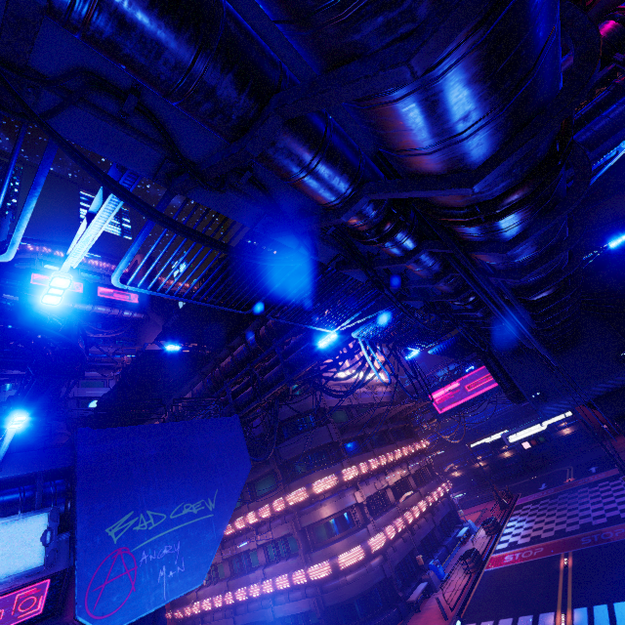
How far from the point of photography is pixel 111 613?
9359 millimetres

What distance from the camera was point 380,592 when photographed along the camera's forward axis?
70.2 feet

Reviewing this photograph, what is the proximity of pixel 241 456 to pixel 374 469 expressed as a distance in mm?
16046

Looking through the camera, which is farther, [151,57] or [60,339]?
[60,339]

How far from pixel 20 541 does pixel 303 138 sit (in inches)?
510

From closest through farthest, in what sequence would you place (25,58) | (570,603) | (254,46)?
(25,58) → (254,46) → (570,603)

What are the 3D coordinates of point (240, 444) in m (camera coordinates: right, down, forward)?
(-3.66, 6.75, 15.95)

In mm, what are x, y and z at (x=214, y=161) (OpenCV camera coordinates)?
(-964, -1482, 3070)

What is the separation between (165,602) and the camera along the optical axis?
10.4 metres

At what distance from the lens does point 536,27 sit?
2168 mm

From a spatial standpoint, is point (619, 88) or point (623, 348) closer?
point (619, 88)

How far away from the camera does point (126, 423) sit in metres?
25.9

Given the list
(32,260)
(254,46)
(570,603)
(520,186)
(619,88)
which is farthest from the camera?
(32,260)

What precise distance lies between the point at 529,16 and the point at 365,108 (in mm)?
1147

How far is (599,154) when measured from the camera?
10.1m

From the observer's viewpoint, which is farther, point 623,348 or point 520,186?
point 623,348

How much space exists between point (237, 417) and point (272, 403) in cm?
291

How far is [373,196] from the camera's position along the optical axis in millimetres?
3738

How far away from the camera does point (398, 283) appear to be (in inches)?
270

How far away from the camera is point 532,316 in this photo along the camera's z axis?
952 cm

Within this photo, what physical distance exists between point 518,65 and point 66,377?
27914 mm

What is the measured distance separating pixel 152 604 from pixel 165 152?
44.3ft

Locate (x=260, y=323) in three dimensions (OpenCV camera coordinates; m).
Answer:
(-3.32, 0.71, 19.86)
